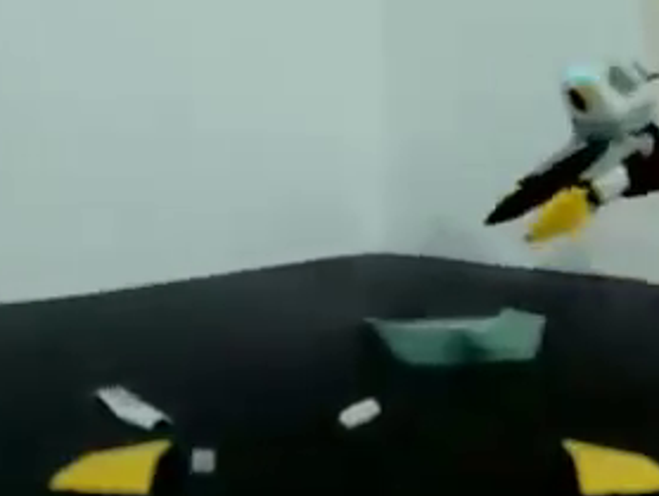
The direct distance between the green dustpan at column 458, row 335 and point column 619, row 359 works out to 13.8 centimetres.
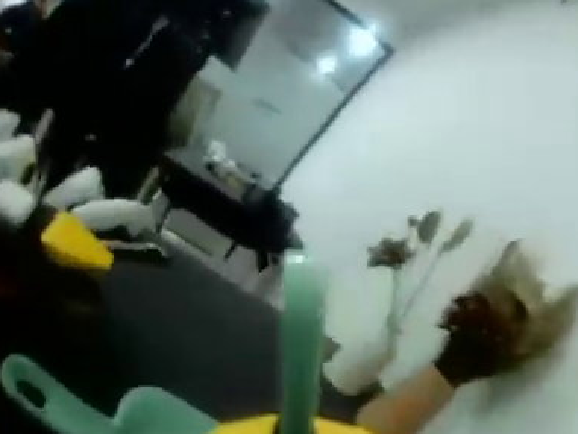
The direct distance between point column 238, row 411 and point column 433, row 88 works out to 140.3 centimetres.
